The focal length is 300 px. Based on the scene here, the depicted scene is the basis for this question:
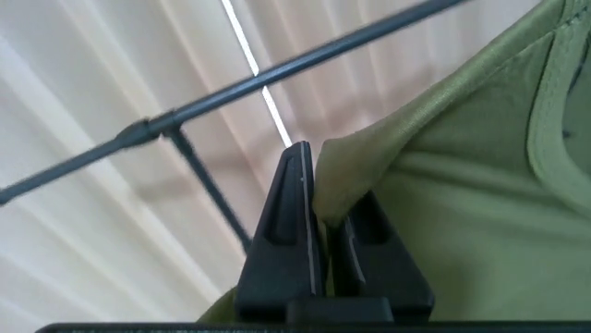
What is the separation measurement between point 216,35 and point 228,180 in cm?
34.7

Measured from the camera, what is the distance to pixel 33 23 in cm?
53.5

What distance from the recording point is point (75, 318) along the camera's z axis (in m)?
0.961

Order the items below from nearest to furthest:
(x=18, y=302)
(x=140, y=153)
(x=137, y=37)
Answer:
(x=137, y=37)
(x=140, y=153)
(x=18, y=302)

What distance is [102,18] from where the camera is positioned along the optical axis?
0.538m

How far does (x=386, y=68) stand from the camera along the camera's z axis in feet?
2.261

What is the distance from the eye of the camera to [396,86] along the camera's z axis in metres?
0.715

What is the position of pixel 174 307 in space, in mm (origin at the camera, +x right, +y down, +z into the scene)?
(-401, 486, 1019)

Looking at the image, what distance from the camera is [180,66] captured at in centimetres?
62.7

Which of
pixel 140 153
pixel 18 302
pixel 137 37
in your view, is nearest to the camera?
pixel 137 37

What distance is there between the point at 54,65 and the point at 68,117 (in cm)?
10.3

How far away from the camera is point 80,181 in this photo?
0.730 metres

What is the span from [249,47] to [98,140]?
0.379 m

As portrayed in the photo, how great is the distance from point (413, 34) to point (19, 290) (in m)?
1.273

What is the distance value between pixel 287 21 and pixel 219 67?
171mm

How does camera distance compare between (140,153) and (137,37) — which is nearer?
(137,37)

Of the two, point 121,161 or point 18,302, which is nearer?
point 121,161

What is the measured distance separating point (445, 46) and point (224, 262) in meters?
0.832

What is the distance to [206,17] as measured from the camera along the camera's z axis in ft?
1.899

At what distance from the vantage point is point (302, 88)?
683mm

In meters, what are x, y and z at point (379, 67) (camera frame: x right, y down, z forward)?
(0.196, -0.222, 0.683)

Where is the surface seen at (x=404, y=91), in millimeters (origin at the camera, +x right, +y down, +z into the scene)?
(270, -178, 725)

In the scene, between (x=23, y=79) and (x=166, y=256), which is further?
(x=166, y=256)
